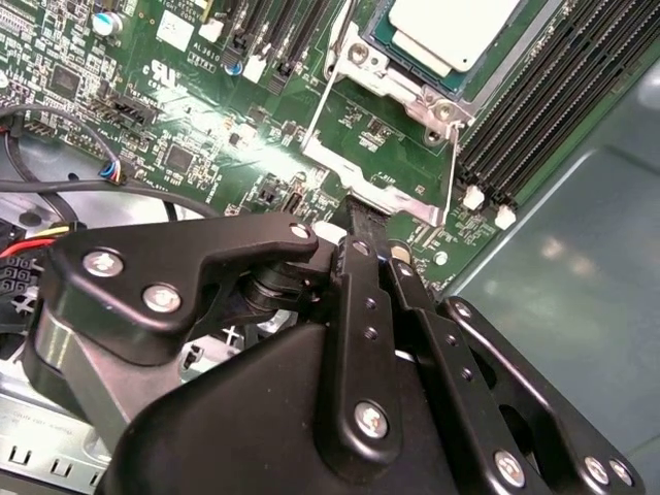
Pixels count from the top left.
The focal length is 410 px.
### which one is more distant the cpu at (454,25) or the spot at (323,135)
The spot at (323,135).

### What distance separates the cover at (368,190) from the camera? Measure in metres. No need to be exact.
0.20 metres.

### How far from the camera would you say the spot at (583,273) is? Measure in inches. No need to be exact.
6 inches.

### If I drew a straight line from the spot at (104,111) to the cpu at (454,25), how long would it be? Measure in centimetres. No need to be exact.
16 centimetres.

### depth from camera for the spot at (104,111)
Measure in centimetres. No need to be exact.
19 centimetres.

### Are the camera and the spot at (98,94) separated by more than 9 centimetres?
Yep.

